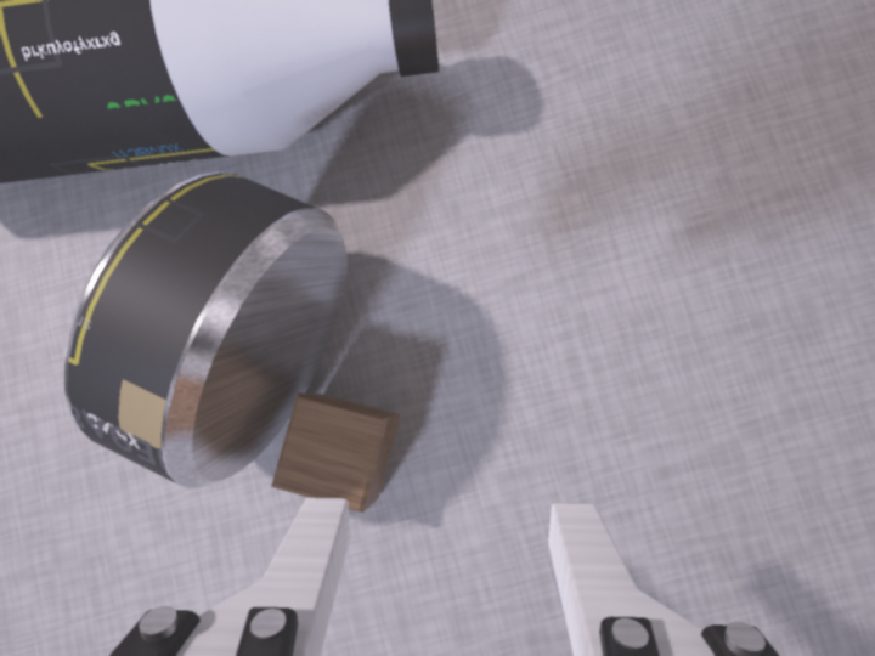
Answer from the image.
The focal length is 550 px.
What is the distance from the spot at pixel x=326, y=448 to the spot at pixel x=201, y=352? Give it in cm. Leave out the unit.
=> 6.0
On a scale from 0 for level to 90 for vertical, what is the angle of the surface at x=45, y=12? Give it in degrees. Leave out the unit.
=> 11
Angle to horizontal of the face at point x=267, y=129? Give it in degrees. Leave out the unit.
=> 85
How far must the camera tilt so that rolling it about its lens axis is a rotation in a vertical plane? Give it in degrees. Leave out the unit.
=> 81
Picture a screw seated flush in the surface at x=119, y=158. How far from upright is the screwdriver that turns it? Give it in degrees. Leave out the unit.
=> 86
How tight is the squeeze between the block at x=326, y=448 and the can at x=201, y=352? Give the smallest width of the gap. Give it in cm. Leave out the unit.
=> 0.4
